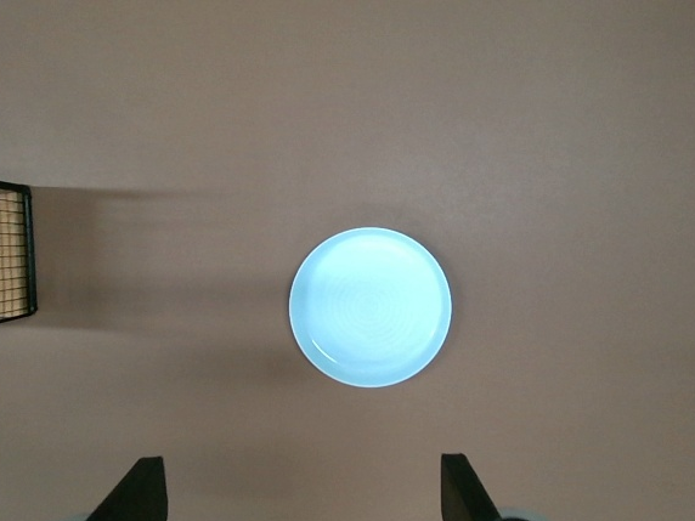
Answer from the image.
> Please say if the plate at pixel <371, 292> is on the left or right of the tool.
right
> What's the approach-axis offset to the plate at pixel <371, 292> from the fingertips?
about 38.8 cm
